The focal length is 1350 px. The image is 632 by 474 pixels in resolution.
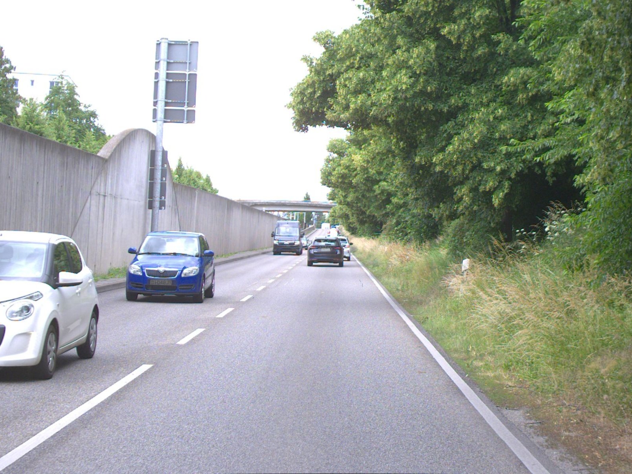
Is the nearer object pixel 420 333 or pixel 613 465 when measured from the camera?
pixel 613 465

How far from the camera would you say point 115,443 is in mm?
9632

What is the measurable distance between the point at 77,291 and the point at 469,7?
51.4 ft

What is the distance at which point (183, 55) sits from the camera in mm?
46803

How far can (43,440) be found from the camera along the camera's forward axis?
32.0 ft

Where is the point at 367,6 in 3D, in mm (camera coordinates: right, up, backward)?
(1191, 5280, -31186)

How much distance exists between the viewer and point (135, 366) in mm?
15499

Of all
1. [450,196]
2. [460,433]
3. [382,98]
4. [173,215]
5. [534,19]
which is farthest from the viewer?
[173,215]

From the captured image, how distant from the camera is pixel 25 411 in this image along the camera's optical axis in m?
11.4

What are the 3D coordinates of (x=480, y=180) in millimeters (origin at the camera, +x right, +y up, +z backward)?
(3482, 1189, -28638)

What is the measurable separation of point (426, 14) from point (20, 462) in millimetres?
21627

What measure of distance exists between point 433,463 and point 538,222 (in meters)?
26.2

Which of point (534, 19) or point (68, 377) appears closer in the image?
point (68, 377)

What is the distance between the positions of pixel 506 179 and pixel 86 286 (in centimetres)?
1456

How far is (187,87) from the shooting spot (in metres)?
46.7

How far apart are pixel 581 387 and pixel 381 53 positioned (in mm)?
17644

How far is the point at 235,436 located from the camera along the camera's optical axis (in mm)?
10325

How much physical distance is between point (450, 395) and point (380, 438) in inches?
129

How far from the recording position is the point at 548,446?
10.1 metres

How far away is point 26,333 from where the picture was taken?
1346 cm

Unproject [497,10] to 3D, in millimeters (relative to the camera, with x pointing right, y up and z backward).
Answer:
(3760, 4654, -28015)

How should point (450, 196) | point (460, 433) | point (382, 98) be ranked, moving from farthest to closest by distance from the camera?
1. point (450, 196)
2. point (382, 98)
3. point (460, 433)

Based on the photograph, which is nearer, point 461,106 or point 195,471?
point 195,471
